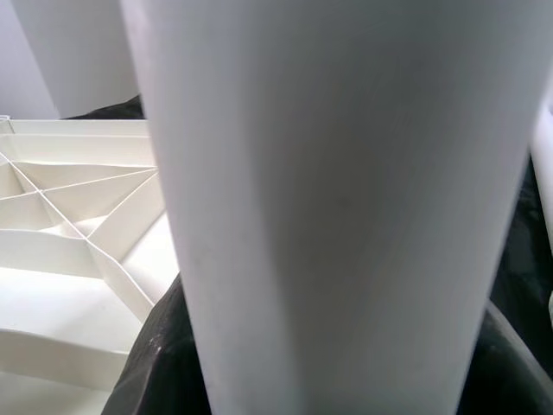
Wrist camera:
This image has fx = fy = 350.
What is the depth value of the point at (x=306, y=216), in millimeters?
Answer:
49 millimeters
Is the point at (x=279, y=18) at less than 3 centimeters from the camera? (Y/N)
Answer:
N
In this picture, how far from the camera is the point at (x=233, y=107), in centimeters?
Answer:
4.6 centimeters
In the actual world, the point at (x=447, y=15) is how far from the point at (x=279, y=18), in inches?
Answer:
0.7 inches
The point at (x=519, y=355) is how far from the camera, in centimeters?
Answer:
6.0 centimeters
